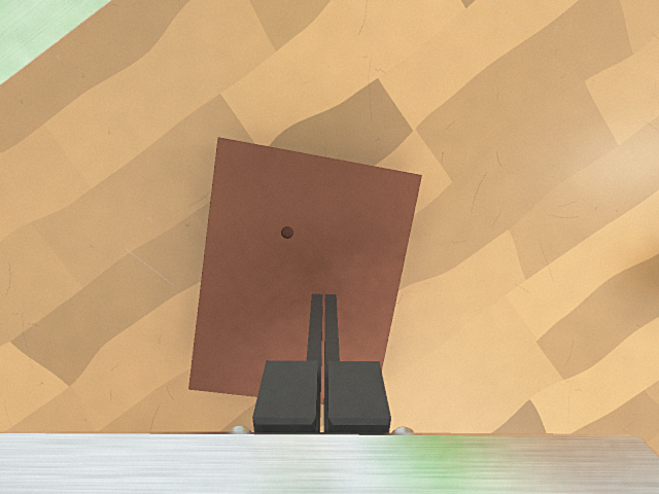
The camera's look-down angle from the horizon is 81 deg.
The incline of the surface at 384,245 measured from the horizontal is 0 deg.
